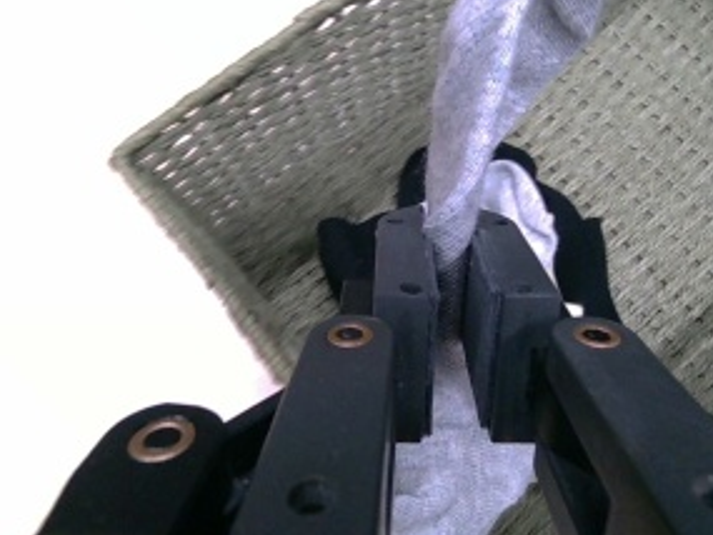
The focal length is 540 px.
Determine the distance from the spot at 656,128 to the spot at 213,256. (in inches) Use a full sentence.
In the real scene, the spot at 656,128 and the spot at 213,256 are separated by 10.8 inches, point to point.

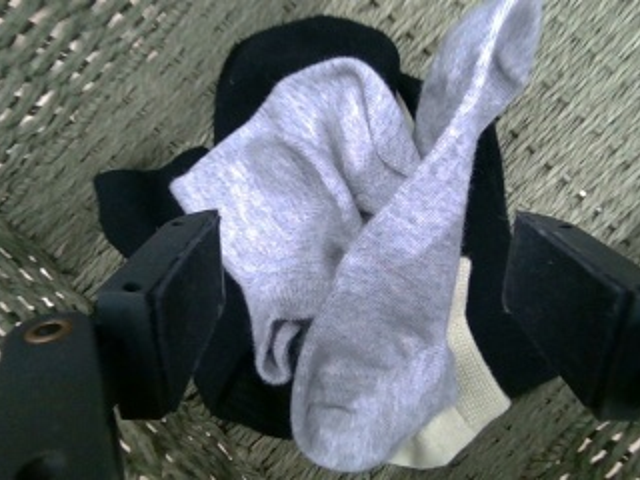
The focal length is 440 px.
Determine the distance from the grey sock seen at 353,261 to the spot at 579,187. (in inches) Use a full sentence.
In the real scene, the grey sock seen at 353,261 and the spot at 579,187 are separated by 4.8 inches, point to point.

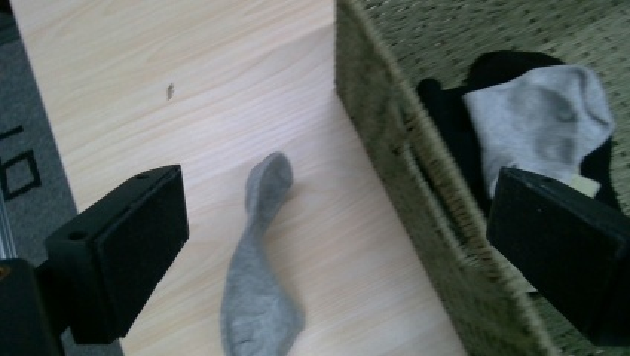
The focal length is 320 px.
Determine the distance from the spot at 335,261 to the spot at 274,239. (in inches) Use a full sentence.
In the real scene, the spot at 335,261 and the spot at 274,239 are separated by 2.1 inches, point to point.

